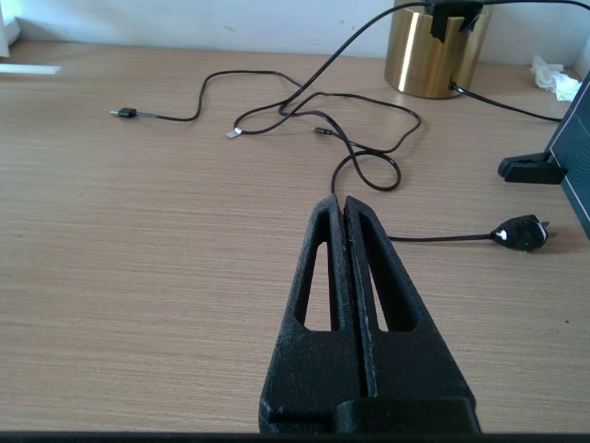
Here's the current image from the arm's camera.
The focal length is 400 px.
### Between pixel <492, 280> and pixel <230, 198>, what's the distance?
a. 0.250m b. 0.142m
a. 0.250m

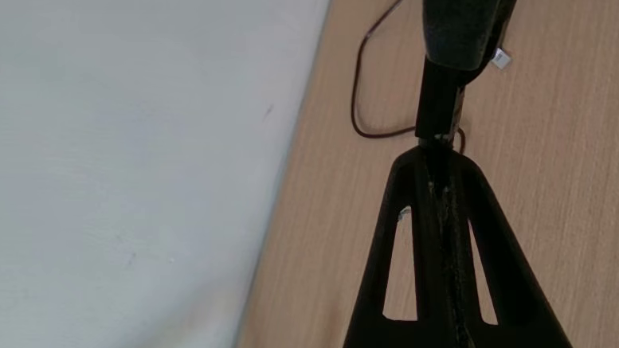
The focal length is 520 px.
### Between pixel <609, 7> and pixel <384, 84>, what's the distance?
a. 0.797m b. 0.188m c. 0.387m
b. 0.188m

